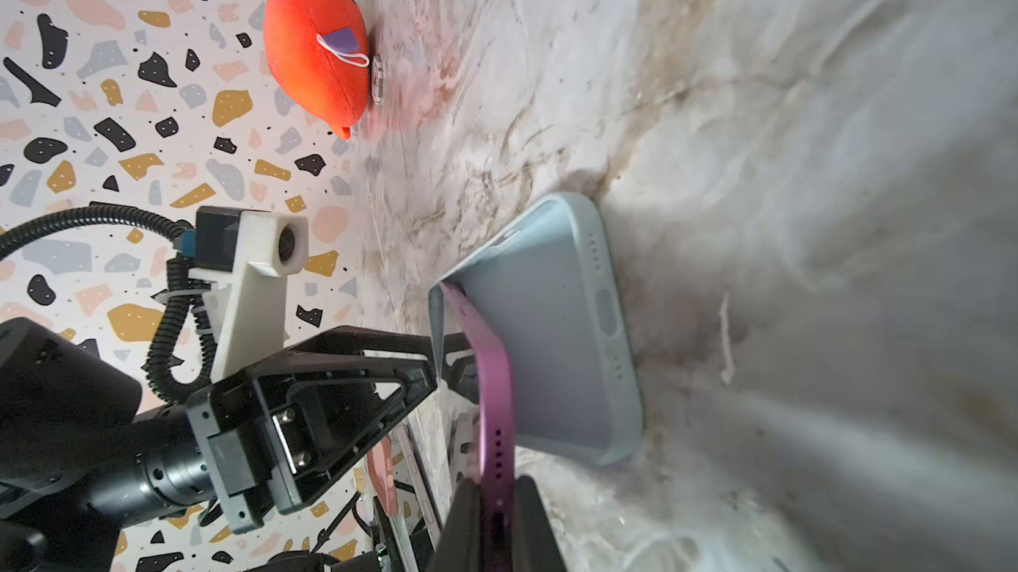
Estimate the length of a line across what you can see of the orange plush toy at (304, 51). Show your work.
Real size ≈ 8.9 cm
Endpoints: (266, 51), (369, 51)
Size in pixels = 369 - 266 = 103 px
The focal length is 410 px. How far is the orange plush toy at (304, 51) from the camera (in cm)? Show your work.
Distance from the camera = focal length · real size / size in pixels = 410 · 8.9 / 103 = 35.4 cm
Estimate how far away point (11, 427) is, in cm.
17.4
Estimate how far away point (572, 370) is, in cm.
12.9
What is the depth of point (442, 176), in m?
0.24
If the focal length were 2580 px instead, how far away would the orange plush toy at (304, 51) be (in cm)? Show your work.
Distance from the camera = focal length · real size / size in pixels = 2580 · 8.9 / 103 = 222.9 cm
